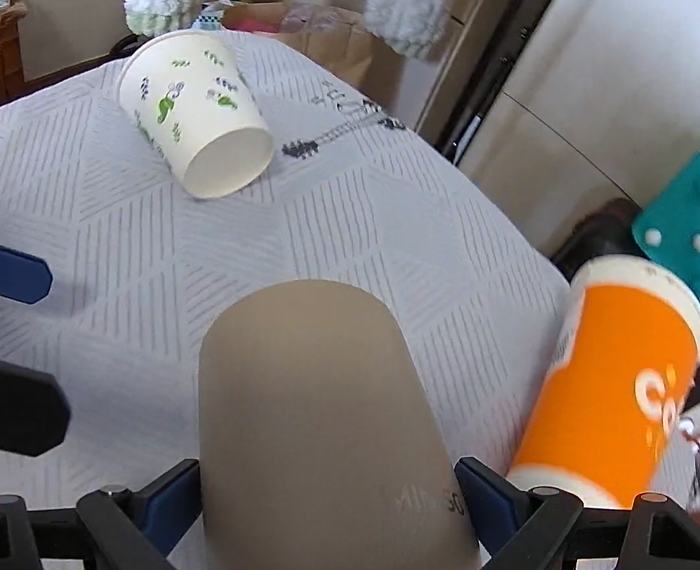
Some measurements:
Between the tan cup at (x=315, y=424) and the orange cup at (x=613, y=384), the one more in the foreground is the tan cup.
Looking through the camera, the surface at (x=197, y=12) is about 80.9 cm away.
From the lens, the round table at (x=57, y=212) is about 22.5 cm away.
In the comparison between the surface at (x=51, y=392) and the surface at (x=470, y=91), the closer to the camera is the surface at (x=51, y=392).
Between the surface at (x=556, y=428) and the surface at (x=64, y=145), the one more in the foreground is the surface at (x=556, y=428).
